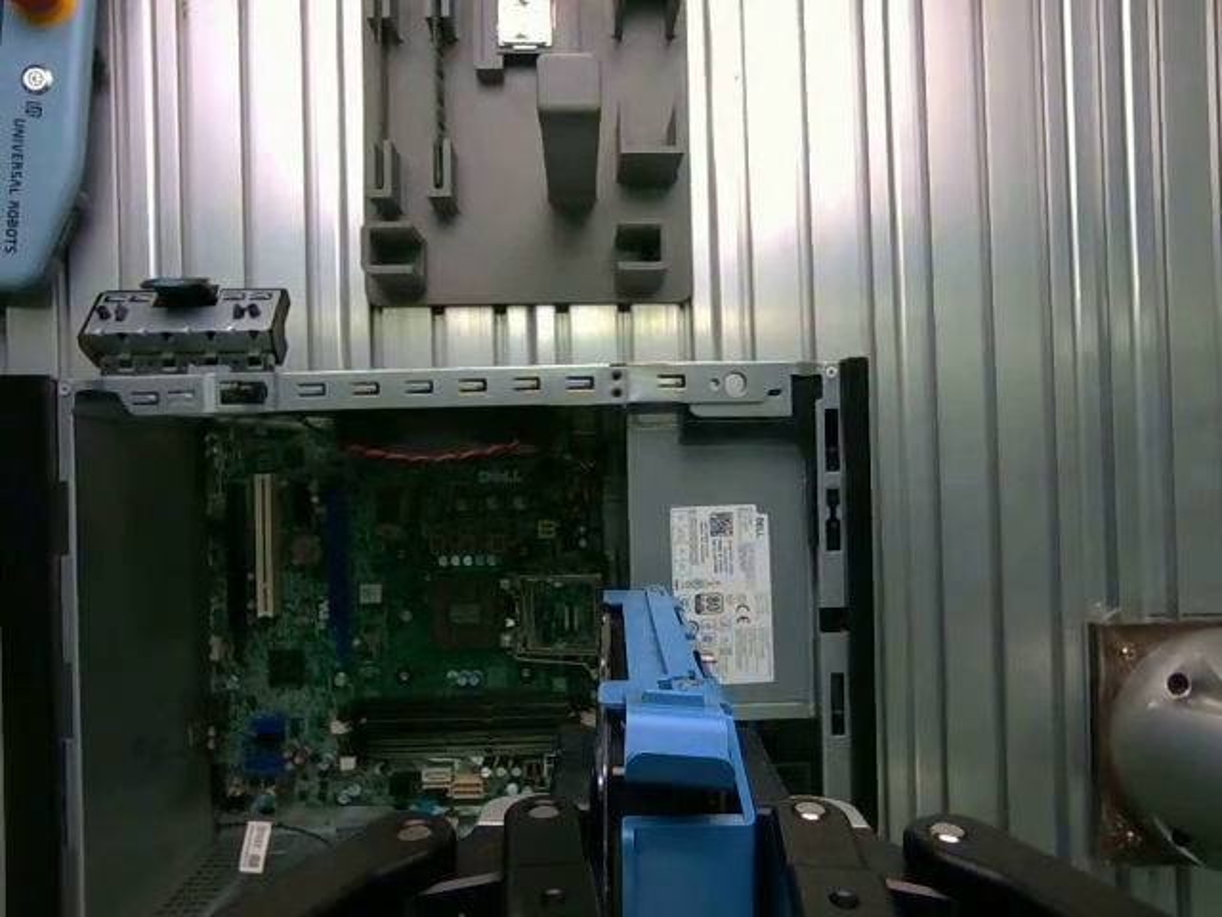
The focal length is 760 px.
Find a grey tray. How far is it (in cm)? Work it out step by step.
Position in the image: (524, 155)
Endpoints: (365, 153), (686, 153)
Apparent size = 686 − 365 = 321 px
Real size ≈ 19.7 cm
Distance = focal length × real size / apparent size = 760 × 19.7 / 321 = 46.6 cm
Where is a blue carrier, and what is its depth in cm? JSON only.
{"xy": [659, 671], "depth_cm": 16.6}
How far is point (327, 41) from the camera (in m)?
0.484
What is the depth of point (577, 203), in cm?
47.5
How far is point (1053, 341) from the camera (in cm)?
49.7
